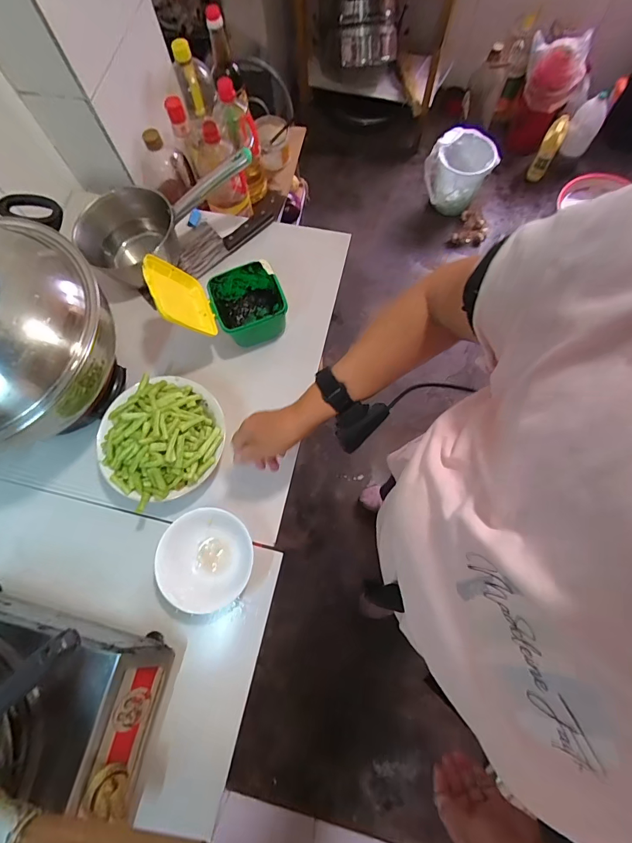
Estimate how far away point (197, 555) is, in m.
0.550
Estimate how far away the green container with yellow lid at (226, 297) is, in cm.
63.8
